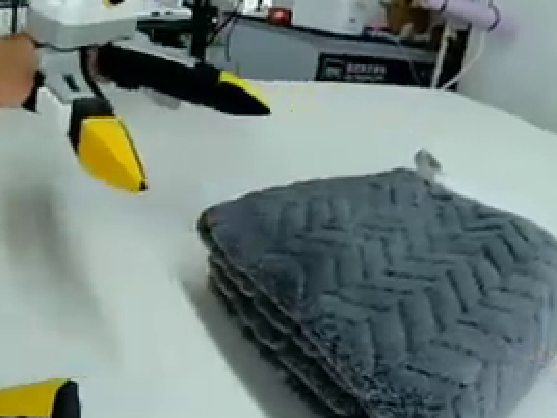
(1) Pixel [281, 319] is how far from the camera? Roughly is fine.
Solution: 0.21 metres
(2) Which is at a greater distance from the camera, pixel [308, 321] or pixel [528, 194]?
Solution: pixel [528, 194]
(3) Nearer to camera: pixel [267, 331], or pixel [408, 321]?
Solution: pixel [408, 321]
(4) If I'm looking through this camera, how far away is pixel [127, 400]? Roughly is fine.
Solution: 0.19 metres
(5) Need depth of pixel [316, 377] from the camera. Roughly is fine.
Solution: 0.20 metres
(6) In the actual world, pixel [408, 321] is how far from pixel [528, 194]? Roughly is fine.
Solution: 0.41 metres
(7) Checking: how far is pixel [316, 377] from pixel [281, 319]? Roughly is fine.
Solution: 0.03 metres
